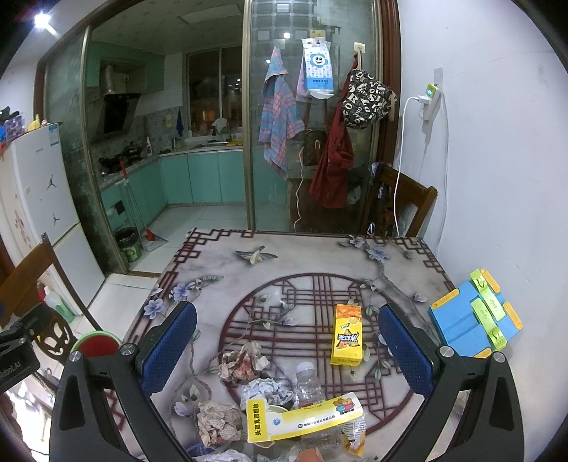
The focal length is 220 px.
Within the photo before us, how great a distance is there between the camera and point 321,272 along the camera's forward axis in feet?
1.85

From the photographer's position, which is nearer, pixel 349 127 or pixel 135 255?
pixel 349 127

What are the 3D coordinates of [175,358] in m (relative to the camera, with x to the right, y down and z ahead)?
(-0.050, 0.053, 0.080)

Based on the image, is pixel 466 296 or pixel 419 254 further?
pixel 419 254

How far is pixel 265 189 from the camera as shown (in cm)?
115.3

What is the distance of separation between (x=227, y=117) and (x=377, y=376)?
118.24 inches

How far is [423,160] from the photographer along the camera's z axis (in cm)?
67.4

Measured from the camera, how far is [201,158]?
7.426 ft

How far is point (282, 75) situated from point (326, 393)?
1.10m

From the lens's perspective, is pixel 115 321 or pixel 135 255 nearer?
pixel 115 321

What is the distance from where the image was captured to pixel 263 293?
0.50 meters

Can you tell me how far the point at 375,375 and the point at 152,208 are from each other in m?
2.60

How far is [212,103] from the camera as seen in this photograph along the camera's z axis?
238.3cm

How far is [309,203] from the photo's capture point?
1135 mm

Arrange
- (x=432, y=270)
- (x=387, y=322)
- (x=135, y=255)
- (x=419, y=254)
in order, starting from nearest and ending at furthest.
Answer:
1. (x=387, y=322)
2. (x=432, y=270)
3. (x=419, y=254)
4. (x=135, y=255)

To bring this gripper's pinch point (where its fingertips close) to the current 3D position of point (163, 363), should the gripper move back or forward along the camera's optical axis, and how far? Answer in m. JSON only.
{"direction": "back", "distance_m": 0.059}

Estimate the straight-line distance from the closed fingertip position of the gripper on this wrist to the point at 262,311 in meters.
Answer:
0.35

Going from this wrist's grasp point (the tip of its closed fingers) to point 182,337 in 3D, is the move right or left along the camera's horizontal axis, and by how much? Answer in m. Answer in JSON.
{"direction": "left", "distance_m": 0.050}

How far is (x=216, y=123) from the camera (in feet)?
7.76

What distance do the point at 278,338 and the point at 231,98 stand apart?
2.90 metres

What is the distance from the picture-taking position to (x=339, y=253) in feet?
2.08

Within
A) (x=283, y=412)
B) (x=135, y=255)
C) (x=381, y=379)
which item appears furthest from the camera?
(x=135, y=255)

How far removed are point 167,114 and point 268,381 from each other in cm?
322.4

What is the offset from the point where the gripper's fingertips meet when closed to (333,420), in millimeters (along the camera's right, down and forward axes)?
(55, 170, 54)

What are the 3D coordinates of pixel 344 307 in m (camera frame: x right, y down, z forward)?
(0.121, 0.135, 0.420)

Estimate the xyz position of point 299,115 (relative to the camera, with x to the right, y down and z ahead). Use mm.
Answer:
(68, -583, 905)

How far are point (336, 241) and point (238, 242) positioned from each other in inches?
12.20
